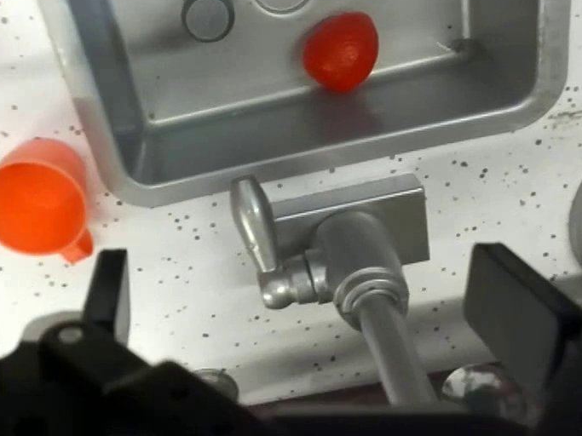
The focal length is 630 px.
the spot at 285,237 rearward offset from the spot at 470,281	185 mm
the spot at 74,249 ↔ the spot at 285,237 distance	124 mm
the spot at 74,249 camera depth	354 mm
depth reading for the spot at 111,209	356 mm
distance the spot at 543,95 to the spot at 503,210	69 mm
estimated depth of the spot at 51,288	376 mm
